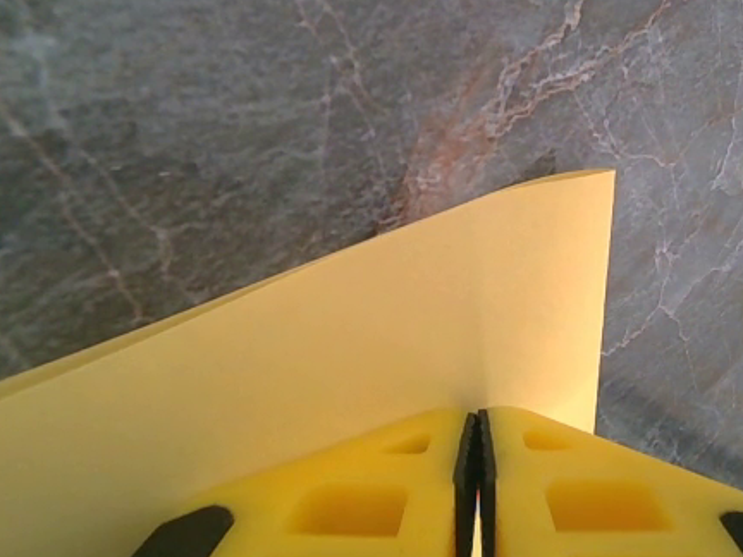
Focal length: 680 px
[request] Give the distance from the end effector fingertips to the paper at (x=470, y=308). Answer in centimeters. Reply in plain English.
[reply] The paper at (x=470, y=308) is 2.2 cm away.
